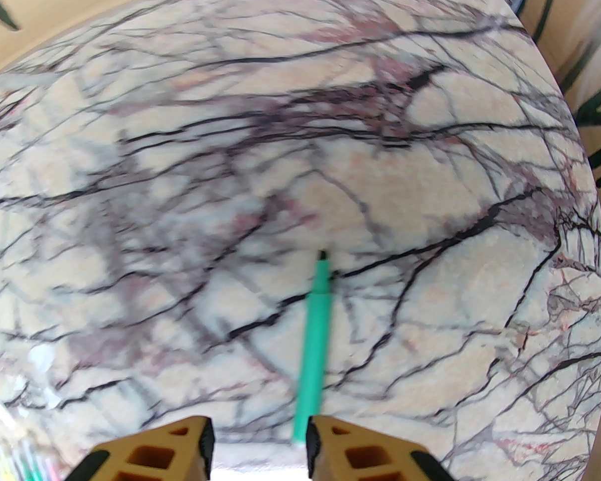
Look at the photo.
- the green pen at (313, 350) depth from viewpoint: 18.6 centimetres
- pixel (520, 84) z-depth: 22.7 centimetres
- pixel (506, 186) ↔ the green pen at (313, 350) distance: 18.1 centimetres
